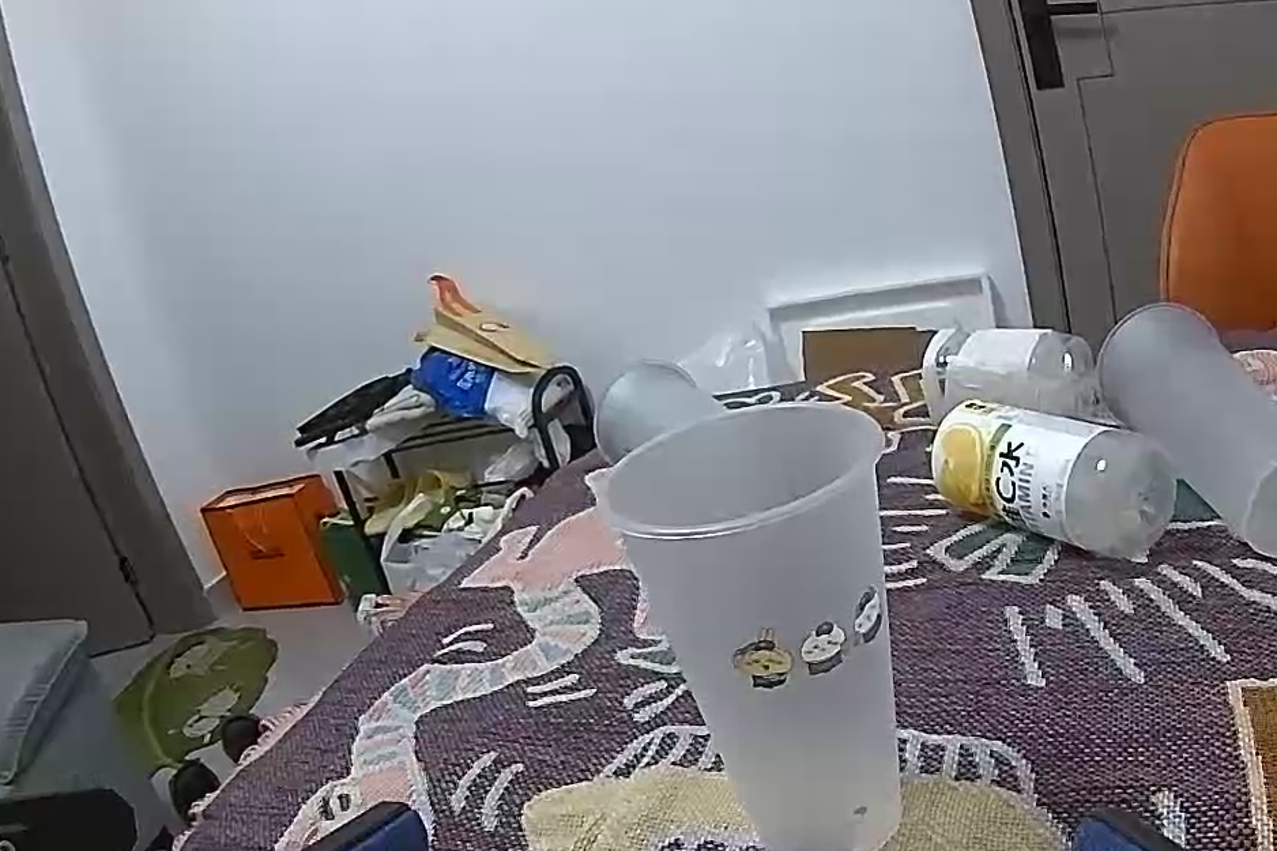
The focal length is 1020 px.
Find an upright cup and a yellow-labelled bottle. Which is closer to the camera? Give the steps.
Upright cup: at (761, 631), depth ≈ 29.0 cm
Yellow-labelled bottle: at (1054, 481), depth ≈ 47.2 cm
Depths: 29.0 < 47.2
Answer: upright cup
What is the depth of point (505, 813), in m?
0.425
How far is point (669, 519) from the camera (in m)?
0.322
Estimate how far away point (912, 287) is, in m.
1.959
